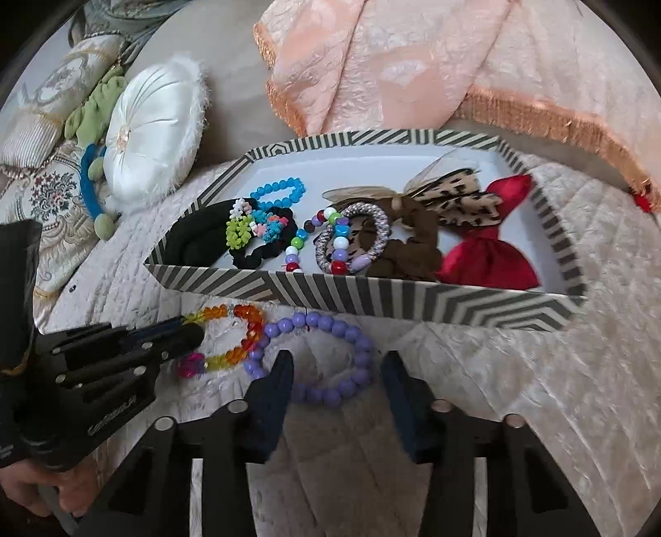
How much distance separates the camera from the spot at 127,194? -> 0.39 m or so.
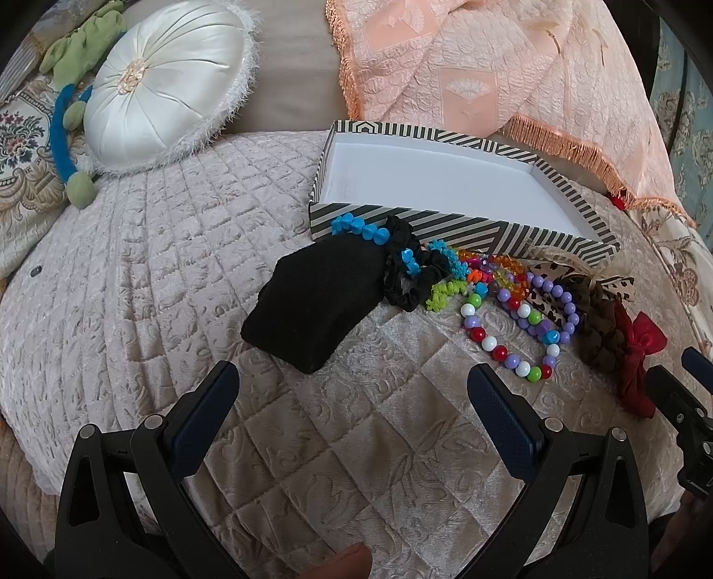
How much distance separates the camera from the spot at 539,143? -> 0.36 m or so.
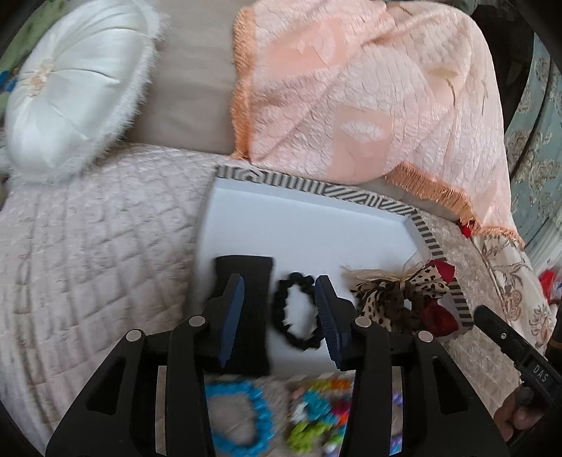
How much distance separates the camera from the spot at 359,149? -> 0.33 m or so.
